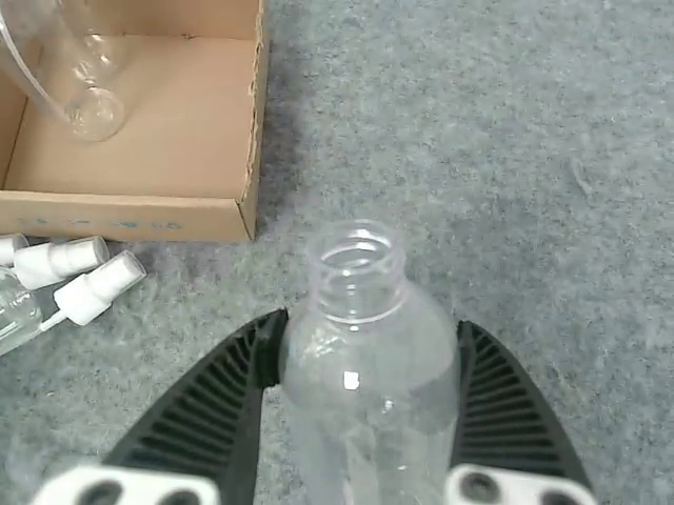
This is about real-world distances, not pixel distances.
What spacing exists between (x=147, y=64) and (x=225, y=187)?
0.114 meters

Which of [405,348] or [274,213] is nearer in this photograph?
[405,348]

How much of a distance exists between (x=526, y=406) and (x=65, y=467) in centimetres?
23.2

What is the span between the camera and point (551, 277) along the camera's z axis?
0.283m

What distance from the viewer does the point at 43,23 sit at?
0.294 metres

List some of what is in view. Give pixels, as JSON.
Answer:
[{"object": "open-necked bottle", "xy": [363, 285]}]

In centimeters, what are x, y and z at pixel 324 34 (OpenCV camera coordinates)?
(-1.7, -16.1, 35.1)

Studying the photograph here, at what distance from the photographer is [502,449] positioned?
3.34 inches

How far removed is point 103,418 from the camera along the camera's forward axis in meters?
0.241

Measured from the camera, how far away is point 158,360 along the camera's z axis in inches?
9.96

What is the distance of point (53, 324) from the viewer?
0.256m

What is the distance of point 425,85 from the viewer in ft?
1.100

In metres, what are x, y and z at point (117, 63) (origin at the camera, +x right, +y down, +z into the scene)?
(-0.158, -0.130, 0.326)

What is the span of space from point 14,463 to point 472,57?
37.2cm

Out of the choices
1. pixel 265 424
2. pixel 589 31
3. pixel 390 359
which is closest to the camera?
pixel 390 359

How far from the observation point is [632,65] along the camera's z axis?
349 millimetres

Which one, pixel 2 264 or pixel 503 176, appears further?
pixel 503 176

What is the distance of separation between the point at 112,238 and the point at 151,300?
44 millimetres
